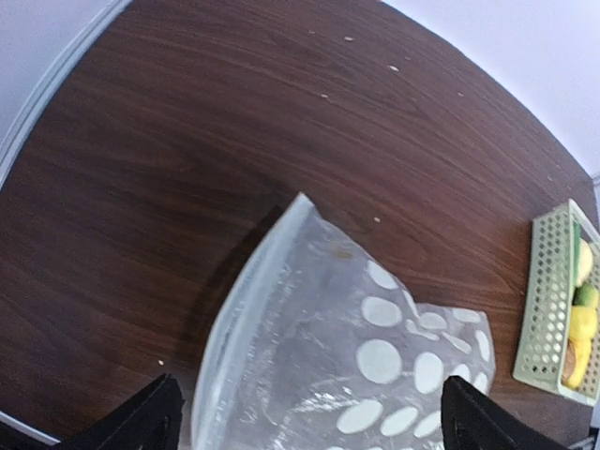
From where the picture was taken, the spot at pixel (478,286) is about 36.0 cm away.
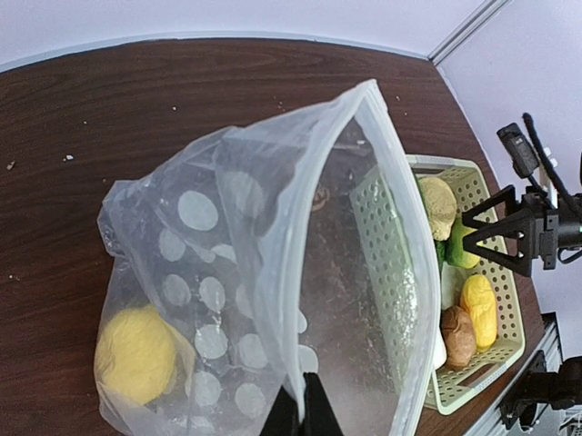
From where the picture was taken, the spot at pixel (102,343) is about 19.1 cm away.
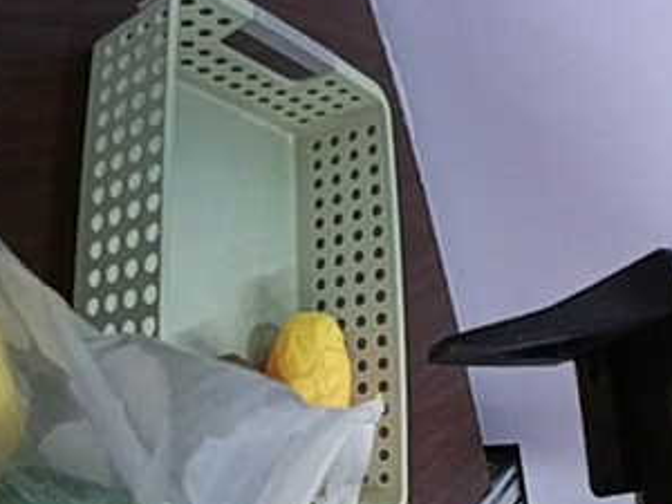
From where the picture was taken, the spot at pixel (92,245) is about 36.8 cm away.
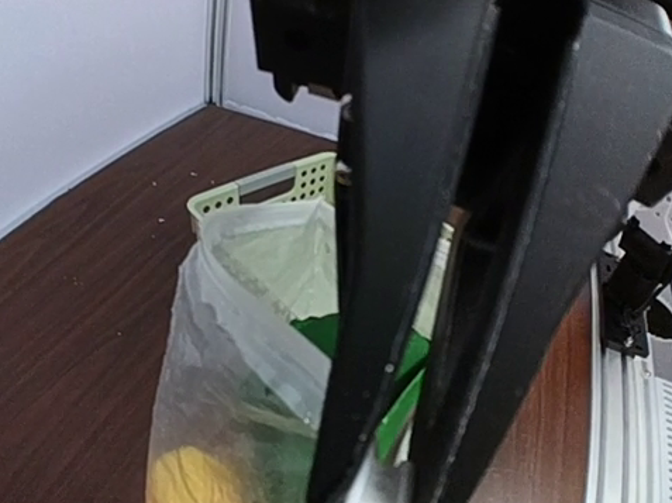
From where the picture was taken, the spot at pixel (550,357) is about 47.7 cm away.
